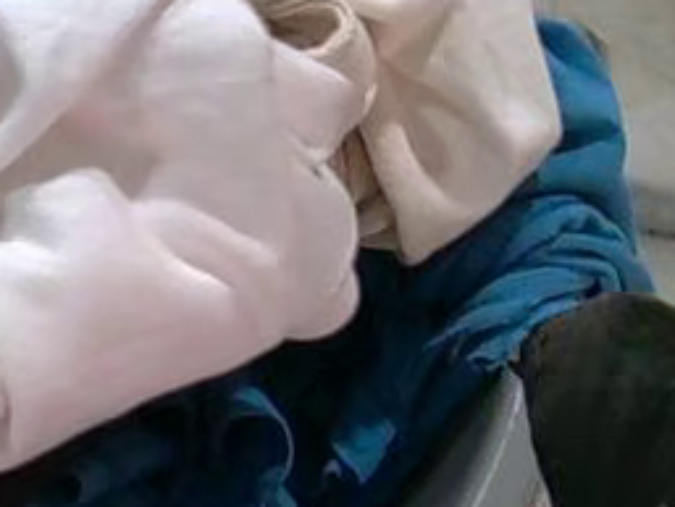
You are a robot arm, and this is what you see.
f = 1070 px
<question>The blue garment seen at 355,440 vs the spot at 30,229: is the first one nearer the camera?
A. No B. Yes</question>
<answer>A</answer>
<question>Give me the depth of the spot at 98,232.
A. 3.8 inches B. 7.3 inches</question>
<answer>B</answer>
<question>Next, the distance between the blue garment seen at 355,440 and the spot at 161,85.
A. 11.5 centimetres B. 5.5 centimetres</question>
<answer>A</answer>
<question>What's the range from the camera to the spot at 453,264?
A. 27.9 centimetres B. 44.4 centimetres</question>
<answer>A</answer>
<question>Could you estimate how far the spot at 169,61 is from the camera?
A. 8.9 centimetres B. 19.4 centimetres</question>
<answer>B</answer>
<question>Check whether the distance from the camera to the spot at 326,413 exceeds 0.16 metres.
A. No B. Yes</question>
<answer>B</answer>
